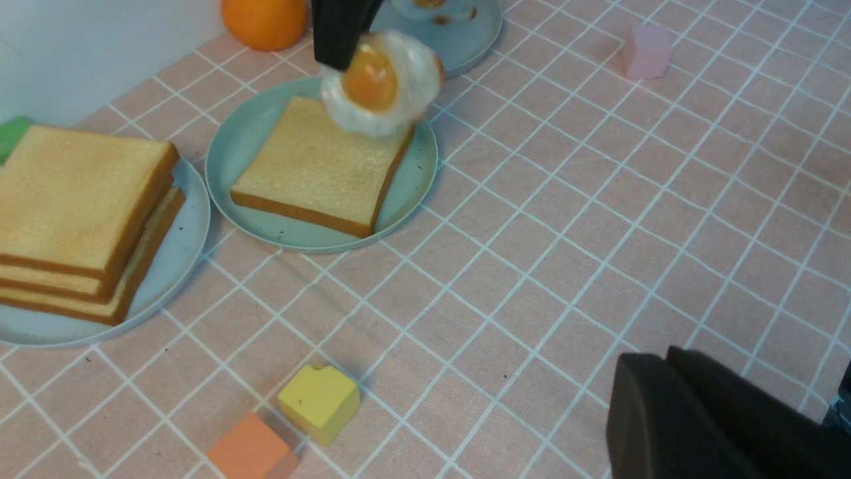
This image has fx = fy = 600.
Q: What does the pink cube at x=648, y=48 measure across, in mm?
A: roughly 44 millimeters
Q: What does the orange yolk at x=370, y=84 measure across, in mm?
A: roughly 37 millimeters
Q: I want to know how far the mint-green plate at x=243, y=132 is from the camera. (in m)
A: About 0.526 meters.
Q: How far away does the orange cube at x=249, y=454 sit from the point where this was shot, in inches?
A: Somewhere near 13.7 inches.
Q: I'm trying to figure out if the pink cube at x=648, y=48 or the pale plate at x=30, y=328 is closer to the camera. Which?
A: the pale plate
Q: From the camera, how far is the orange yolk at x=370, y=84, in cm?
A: Its depth is about 41.0 centimeters.
